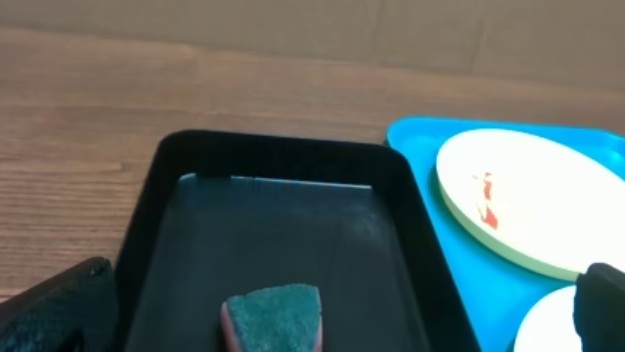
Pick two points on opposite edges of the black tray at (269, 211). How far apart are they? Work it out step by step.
Physical size: about 19.1 cm
Edges: (119, 253), (441, 255)
Size in pixels = sqrt((441 - 119)^2 + (255 - 253)^2) = 322 px
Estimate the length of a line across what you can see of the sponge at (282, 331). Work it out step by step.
Physical size: about 4.9 cm
Edges: (224, 333), (320, 330)
Size in pixels = sqrt((320 - 224)^2 + (333 - 330)^2) = 96 px
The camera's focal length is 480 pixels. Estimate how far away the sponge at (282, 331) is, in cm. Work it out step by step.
Depth = focal length * physical size / size in pixels = 480 * 4.9 / 96 = 24.5 cm
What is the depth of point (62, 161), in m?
0.36
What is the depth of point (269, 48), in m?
0.61
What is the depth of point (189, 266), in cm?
29.7
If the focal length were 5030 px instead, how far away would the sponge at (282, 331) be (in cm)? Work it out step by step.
Depth = focal length * physical size / size in pixels = 5030 * 4.9 / 96 = 256.7 cm
